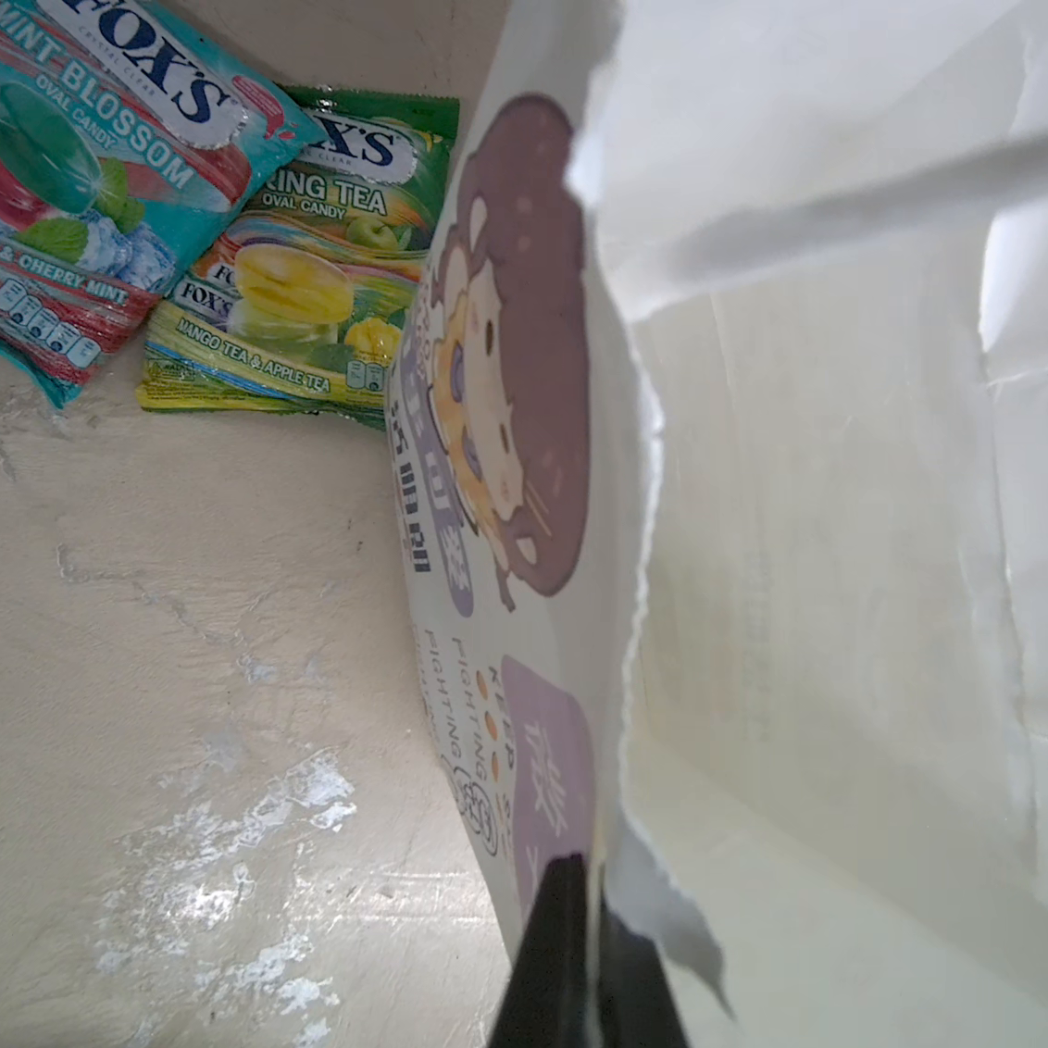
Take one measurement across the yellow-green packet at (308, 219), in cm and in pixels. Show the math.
Physical span ≈ 15.6 cm
Edges: (256, 409), (344, 90)
Span in the image = √((344 - 256)² + (409 - 90)²) = 331 px
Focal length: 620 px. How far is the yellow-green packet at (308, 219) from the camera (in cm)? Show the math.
Depth = focal length · physical span / span in the image = 620 · 15.6 / 331 = 29.2 cm
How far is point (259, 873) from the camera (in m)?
0.289
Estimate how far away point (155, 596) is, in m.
0.285
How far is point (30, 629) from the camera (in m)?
0.269
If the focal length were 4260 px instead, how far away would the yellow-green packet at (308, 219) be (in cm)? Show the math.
Depth = focal length · physical span / span in the image = 4260 · 15.6 / 331 = 200.8 cm
